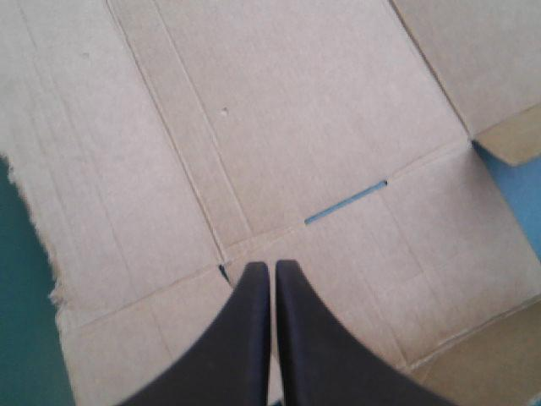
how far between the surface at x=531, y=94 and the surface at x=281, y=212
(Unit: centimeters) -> 17.8
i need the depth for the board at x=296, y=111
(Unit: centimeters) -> 27.8
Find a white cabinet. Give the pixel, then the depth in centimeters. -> Not found
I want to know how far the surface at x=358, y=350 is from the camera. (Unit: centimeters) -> 7.3
